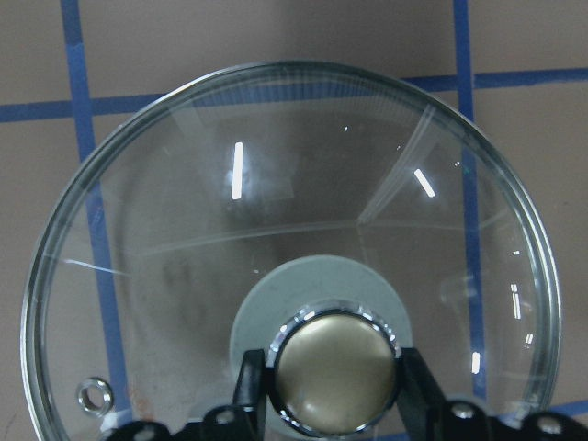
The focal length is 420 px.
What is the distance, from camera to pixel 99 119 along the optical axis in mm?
246

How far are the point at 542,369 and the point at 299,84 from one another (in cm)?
18.0

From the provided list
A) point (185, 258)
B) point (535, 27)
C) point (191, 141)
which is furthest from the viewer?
point (535, 27)

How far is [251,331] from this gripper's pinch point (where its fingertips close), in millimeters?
34

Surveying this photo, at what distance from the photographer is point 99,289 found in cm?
23.7

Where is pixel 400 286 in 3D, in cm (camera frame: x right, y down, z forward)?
(6.3, 4.1, 26.1)

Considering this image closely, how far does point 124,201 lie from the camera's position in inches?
8.77

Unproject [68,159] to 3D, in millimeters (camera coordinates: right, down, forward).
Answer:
(-133, -35, 246)

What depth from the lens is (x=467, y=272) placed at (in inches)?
10.20

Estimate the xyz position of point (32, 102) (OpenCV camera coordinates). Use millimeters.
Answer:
(-151, -67, 241)

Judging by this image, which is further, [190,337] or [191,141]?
[190,337]

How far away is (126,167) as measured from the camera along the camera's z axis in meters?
0.214

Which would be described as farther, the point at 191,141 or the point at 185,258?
the point at 185,258

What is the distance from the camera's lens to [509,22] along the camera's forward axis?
0.271 metres

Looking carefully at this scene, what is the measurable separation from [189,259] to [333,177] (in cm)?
9.4

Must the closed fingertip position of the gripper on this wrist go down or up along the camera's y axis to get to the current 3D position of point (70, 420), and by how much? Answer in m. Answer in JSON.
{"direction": "down", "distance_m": 0.044}

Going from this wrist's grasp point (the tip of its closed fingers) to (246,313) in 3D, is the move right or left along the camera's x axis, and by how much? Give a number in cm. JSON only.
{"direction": "left", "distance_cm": 3.2}

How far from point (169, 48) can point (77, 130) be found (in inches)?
2.82

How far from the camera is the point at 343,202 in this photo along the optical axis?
0.248 metres

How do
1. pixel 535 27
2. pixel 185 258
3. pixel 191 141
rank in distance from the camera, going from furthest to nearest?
1. pixel 535 27
2. pixel 185 258
3. pixel 191 141

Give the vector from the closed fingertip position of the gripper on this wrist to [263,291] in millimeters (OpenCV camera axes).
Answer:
(-25, -31, 4)

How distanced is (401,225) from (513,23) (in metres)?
0.152

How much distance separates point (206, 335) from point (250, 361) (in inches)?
3.98

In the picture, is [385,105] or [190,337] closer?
[385,105]

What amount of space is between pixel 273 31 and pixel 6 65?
15.2 centimetres

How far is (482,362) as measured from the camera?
0.919 feet

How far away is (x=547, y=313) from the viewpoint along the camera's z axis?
20.0 centimetres
